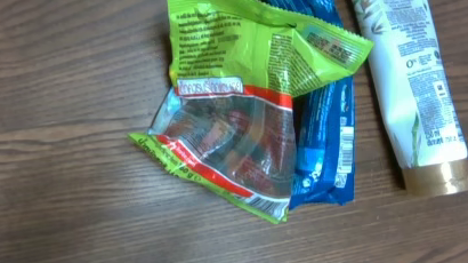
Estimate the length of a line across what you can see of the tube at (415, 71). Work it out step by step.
Actual span: about 5.4 cm
Endpoints: (375, 82), (442, 64)
Span in the image = sqrt((442 - 375)^2 + (82 - 64)^2) = 69 px
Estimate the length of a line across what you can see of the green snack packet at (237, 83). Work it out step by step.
Actual span: about 12.6 cm
Endpoints: (193, 179), (273, 7)
Span in the image = sqrt((273 - 193)^2 + (179 - 7)^2) = 190 px
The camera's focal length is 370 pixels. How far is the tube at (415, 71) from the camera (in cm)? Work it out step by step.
Depth = focal length * actual span / span in the image = 370 * 5.4 / 69 = 29.0 cm
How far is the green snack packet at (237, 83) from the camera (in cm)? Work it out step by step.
Depth = focal length * actual span / span in the image = 370 * 12.6 / 190 = 24.5 cm
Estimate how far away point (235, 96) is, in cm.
26.7
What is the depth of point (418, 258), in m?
0.330
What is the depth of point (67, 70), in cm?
28.1
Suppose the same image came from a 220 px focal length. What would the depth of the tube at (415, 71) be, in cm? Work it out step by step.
Depth = focal length * actual span / span in the image = 220 * 5.4 / 69 = 17.2 cm
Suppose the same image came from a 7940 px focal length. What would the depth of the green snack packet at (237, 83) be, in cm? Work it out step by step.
Depth = focal length * actual span / span in the image = 7940 * 12.6 / 190 = 526.5 cm
